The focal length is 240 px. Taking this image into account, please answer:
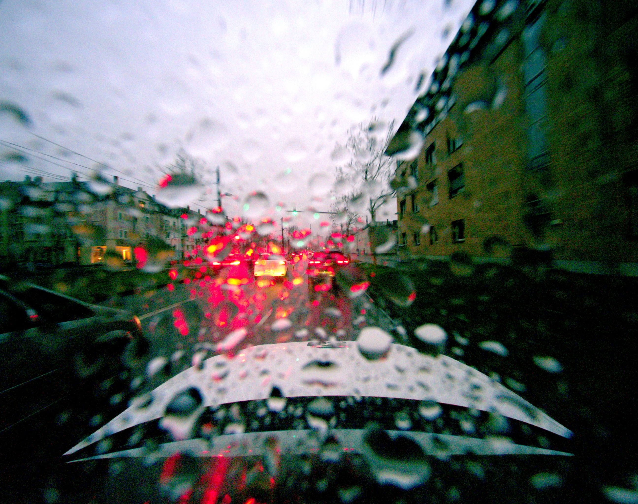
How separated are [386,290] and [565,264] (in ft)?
25.2

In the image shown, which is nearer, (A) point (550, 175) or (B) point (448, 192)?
(A) point (550, 175)

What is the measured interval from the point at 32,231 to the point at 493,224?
7078cm

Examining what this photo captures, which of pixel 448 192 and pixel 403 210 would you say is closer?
pixel 448 192

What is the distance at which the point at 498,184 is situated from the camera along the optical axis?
42.2 feet

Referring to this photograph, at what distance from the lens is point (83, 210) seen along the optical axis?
149 feet

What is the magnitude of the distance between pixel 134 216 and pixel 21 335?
206 ft

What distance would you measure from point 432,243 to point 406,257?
6.39 meters

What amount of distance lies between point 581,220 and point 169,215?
7402cm

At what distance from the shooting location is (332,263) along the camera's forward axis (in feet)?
31.8

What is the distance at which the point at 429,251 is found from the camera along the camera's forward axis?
21.8 metres

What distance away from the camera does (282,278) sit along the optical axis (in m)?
11.9

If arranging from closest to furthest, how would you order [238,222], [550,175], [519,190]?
[550,175], [519,190], [238,222]

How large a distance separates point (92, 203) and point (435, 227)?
59.2m

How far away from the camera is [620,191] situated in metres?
7.58

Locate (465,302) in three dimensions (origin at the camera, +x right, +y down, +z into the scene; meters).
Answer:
(3.28, 1.18, 5.53)

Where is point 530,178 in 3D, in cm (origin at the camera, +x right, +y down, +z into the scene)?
(964, -332, 1111)

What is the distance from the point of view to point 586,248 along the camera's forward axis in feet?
28.5

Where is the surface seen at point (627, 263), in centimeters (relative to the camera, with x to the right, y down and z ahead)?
(953, 41, 748)

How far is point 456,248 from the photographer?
17269mm

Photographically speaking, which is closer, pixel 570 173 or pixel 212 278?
pixel 570 173

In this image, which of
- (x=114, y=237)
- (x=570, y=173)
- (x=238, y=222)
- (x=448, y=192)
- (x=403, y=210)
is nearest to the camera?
(x=570, y=173)

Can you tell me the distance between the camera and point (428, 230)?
21568 millimetres
